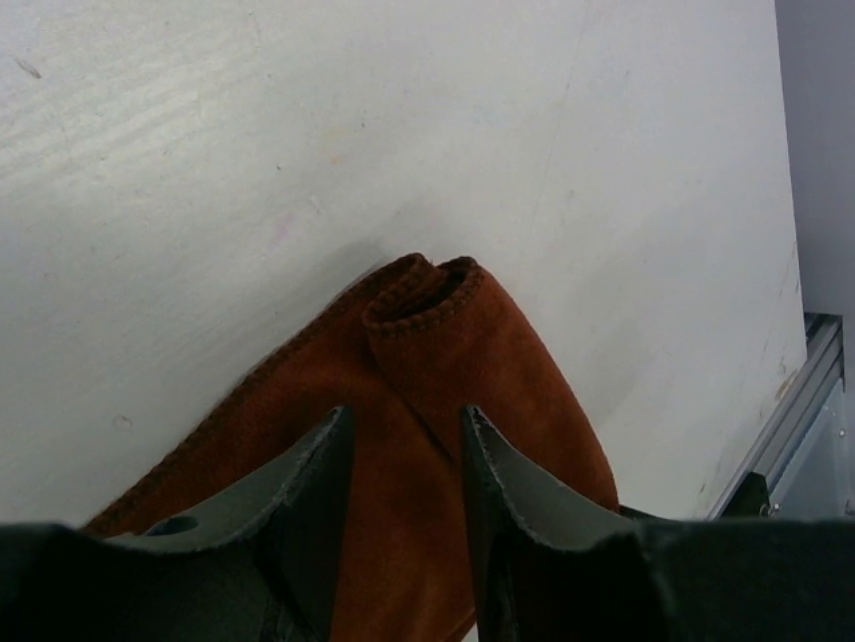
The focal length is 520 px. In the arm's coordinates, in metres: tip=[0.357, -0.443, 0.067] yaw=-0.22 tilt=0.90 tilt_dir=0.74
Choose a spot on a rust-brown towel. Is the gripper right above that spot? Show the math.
Rust-brown towel: at (422, 340)
Where the gripper would land: (343, 382)
Offset right in the image ≈ 0.017 m
Offset up in the image ≈ 0.016 m
Image right, in the arm's axes = (cos(yaw), sin(yaw)) = (cos(-0.22), sin(-0.22)) = (0.976, -0.218)
Image up, in the arm's axes = (-sin(yaw), cos(yaw)) = (0.218, 0.976)
Move = offset right * image right + offset up * image up = 0.017 * (0.976, -0.218) + 0.016 * (0.218, 0.976) = (0.020, 0.012) m
Target = tip + move = (0.357, -0.443) + (0.020, 0.012) = (0.377, -0.431) m
Length of the move = sqrt(0.020^2 + 0.012^2) = 0.023 m
Lined up (within 0.02 m)? 0.023 >= 0.02, so no
